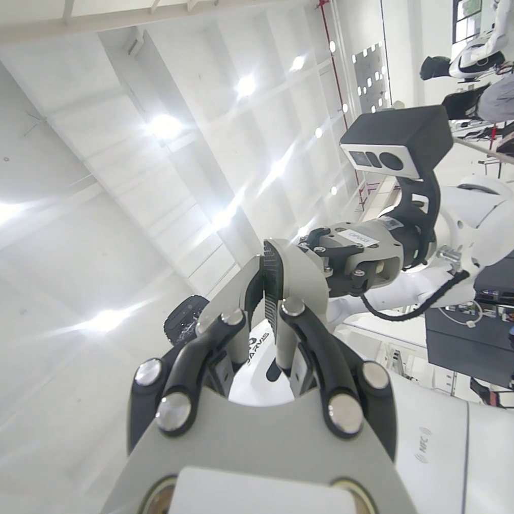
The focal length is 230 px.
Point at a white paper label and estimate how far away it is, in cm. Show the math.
Position in the image: (213, 503)
Endpoints: (172, 502), (353, 502)
Size in the image = 353 - 172 = 181 px
Physical size: about 3.5 cm
Depth = focal length * physical size / size in the image = 230 * 3.5 / 181 = 4.4 cm
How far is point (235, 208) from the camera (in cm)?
528.5
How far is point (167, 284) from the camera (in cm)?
468.3
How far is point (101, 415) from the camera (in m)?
3.689
